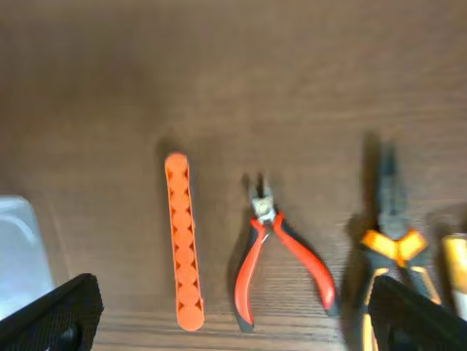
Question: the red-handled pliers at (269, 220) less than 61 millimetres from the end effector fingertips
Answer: nope

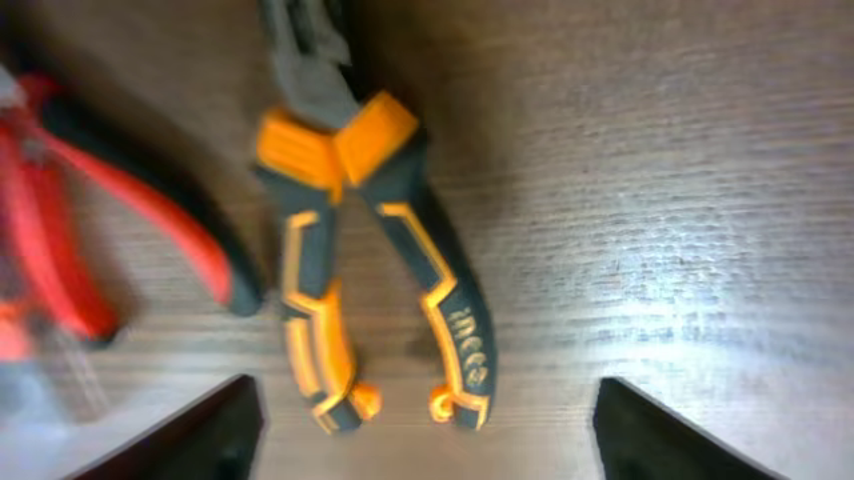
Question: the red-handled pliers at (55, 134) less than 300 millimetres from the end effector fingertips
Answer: yep

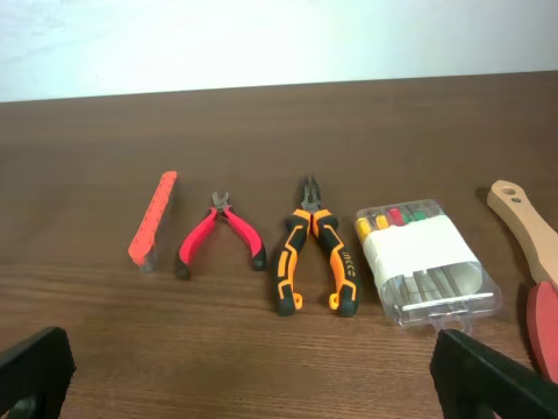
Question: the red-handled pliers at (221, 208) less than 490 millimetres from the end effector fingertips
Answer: yep

